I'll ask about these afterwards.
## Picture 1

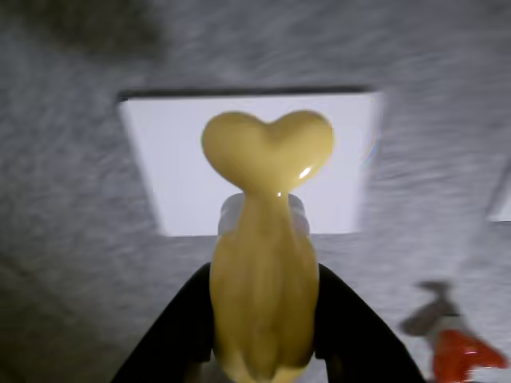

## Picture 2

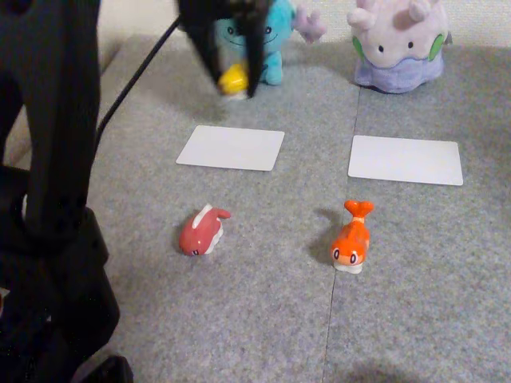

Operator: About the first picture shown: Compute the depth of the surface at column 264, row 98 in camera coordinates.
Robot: 0.222 metres
